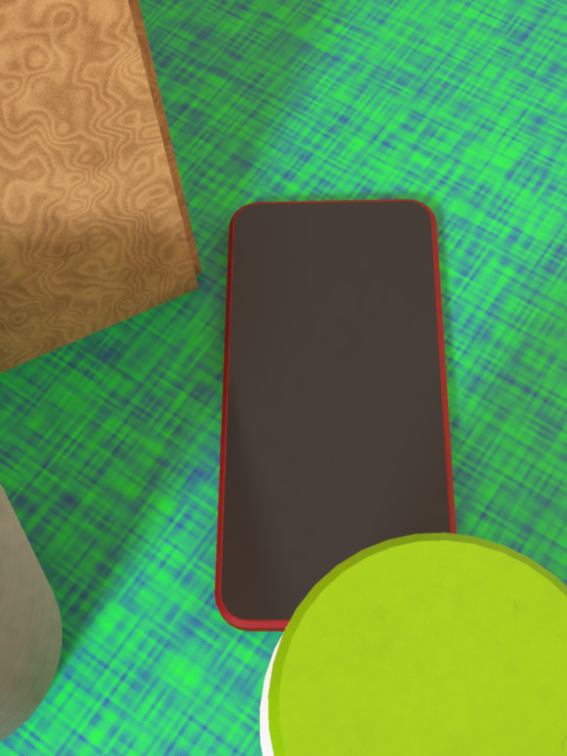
From this vantage point, how far off is pixel [369, 500] in centimeters? Answer: 30.8 cm or so.
The phone at [327, 397] from pixel [178, 375], distance in centimeters? Answer: approx 5.1 cm
What's the depth to the phone at [327, 397] in centimeters? Answer: Roughly 32.3 cm from the viewpoint.
Now determine: pixel [136, 693] or pixel [108, 69], which is farther from the camera? Answer: The more distant is pixel [136, 693].
Pixel [263, 660] — depth in centimeters? Answer: I'd estimate 29.8 cm.
Give me the range from the camera to pixel [132, 295]. (in centimeters) Answer: Pixel [132, 295] sits about 33.8 cm away.
Determine whether pixel [88, 669] is positioned at a distance of less than 50 cm from the camera. True or false? Answer: True
